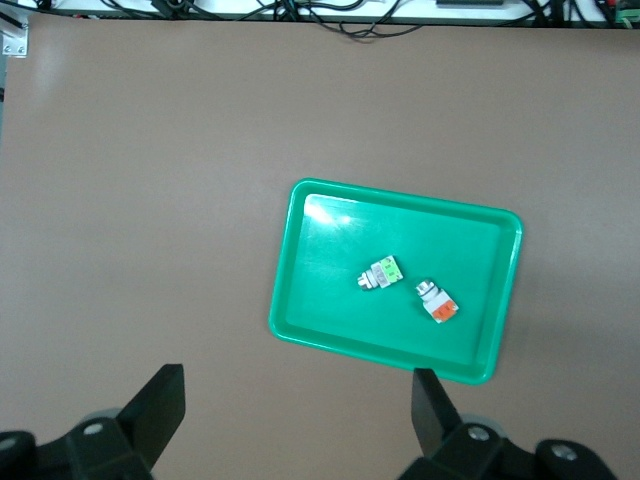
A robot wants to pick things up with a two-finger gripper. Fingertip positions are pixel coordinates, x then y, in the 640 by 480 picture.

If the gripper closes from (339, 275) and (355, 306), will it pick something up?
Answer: No

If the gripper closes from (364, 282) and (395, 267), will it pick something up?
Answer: No

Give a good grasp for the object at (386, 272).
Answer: [[369, 258], [388, 291]]

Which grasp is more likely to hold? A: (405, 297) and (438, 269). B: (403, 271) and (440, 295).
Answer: A

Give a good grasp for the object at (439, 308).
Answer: [[419, 310], [448, 285]]

